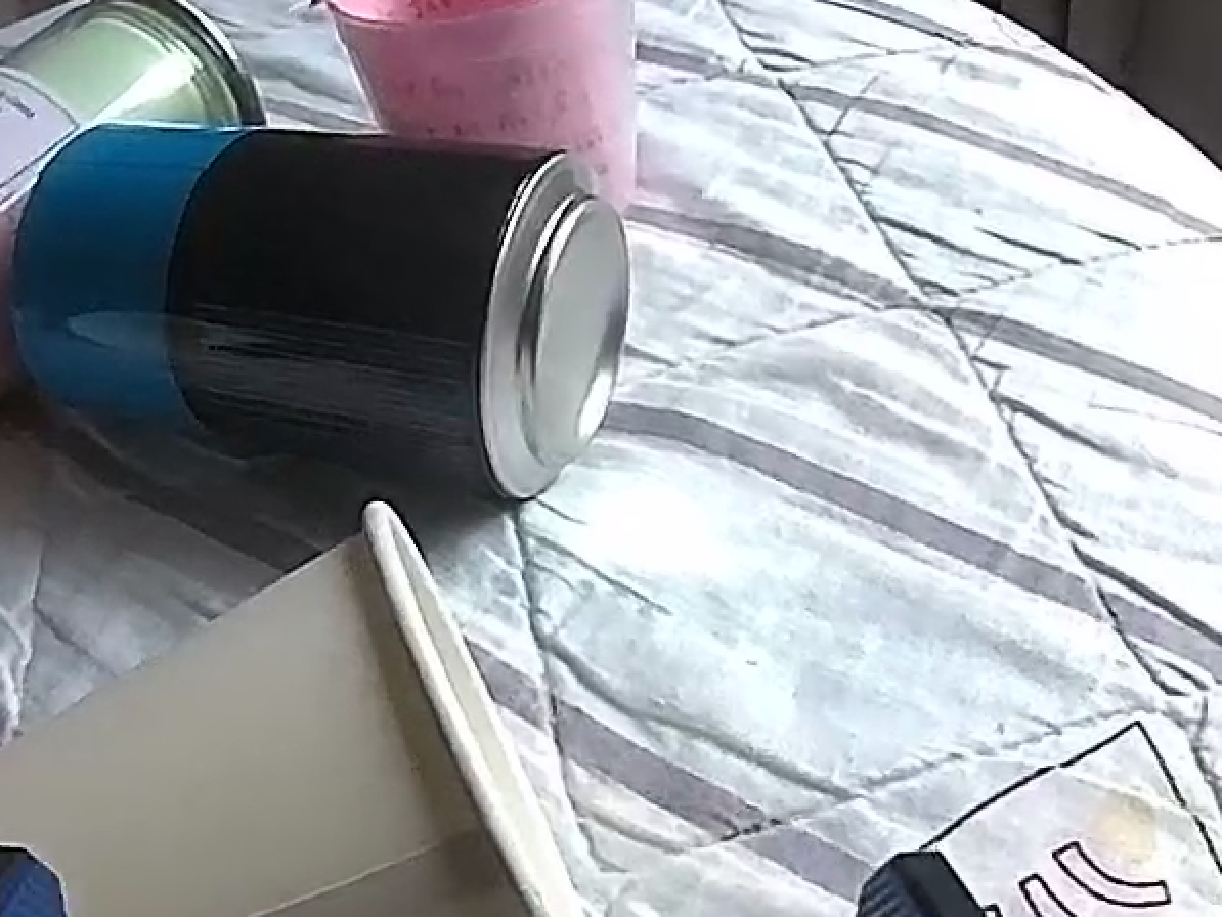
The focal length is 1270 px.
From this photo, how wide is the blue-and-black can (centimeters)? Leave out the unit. 6.1
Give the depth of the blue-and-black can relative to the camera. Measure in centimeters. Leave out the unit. 22.2
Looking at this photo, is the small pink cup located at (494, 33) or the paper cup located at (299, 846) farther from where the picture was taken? small pink cup
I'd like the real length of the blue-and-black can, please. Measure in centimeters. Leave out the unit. 12.5
